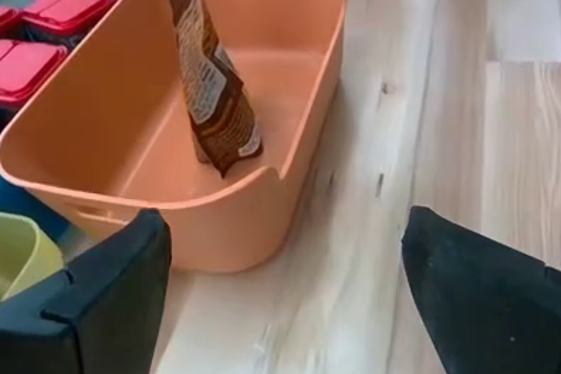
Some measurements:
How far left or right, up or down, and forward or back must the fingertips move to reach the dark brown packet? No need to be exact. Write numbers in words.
Twenty-nine millimetres left, eight millimetres up, one hundred fifty-six millimetres forward
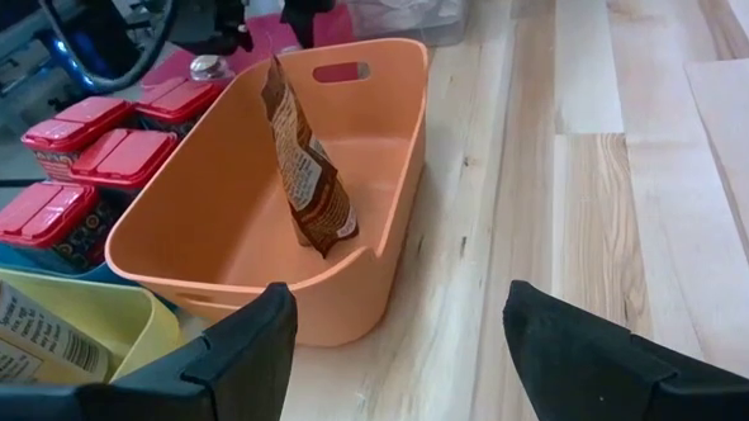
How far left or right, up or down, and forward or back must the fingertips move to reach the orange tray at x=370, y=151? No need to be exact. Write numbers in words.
Three millimetres left, one millimetre up, two hundred fifty-three millimetres forward
